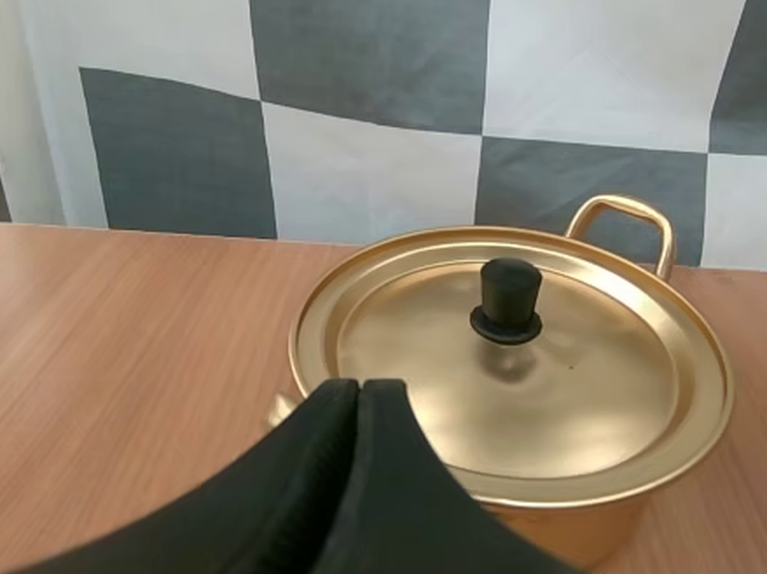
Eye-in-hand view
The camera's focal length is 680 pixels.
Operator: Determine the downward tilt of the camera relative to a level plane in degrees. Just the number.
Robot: 33
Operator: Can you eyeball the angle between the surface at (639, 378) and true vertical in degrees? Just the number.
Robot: 81
